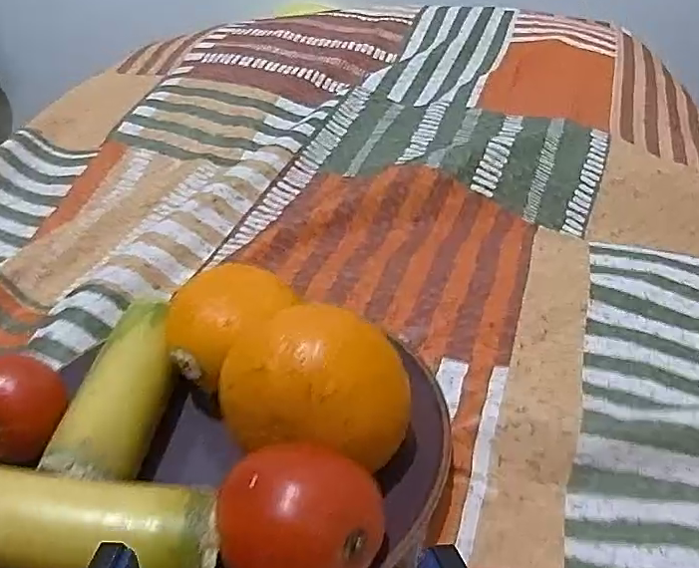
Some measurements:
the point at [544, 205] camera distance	0.418 metres
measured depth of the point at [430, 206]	0.399 metres
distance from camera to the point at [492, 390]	0.249 metres
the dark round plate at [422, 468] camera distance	0.209 metres
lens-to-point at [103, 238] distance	0.404 metres
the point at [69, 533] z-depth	0.168 metres
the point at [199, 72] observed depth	0.552 metres
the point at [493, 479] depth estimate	0.225 metres
